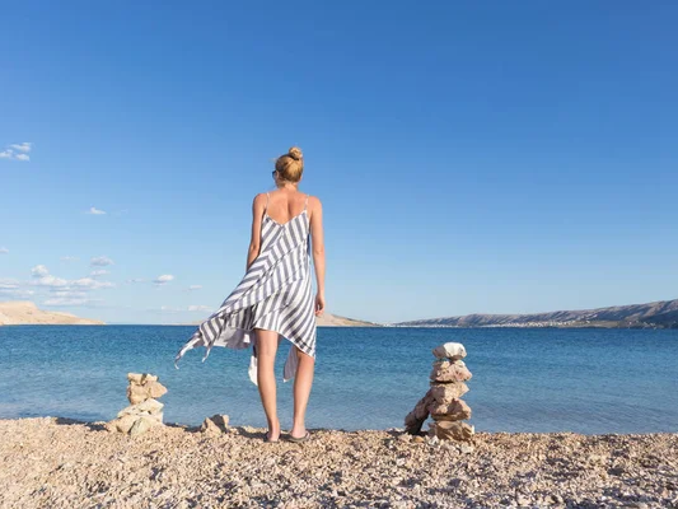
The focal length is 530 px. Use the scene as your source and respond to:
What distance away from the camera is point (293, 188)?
5.64m

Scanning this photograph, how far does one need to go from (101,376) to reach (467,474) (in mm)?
16186

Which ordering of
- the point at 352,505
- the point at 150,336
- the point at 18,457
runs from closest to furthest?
1. the point at 352,505
2. the point at 18,457
3. the point at 150,336

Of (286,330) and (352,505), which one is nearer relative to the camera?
(352,505)

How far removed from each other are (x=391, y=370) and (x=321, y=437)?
16.9 metres

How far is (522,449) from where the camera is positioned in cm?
571

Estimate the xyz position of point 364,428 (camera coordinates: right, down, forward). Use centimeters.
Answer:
(48, 327, 1005)

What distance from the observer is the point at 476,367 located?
26046mm

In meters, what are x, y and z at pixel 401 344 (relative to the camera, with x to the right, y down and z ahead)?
(6.39, 9.22, 54.81)

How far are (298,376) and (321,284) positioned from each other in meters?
0.99

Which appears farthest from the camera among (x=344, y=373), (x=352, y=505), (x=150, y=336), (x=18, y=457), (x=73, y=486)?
(x=150, y=336)

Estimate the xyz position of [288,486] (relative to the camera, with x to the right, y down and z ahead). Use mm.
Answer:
(-388, 1768, 4048)

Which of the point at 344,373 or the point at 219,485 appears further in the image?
the point at 344,373

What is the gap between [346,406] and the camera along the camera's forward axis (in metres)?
12.2

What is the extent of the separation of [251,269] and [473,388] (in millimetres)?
12174

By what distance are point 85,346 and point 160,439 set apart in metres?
39.0

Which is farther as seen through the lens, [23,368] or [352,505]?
[23,368]

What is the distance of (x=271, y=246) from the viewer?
5551 mm

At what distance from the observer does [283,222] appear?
220 inches

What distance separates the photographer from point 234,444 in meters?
5.41

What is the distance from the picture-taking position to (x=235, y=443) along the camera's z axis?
18.0 ft

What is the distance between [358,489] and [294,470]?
0.78 m

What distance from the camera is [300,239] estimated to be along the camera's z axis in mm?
5607
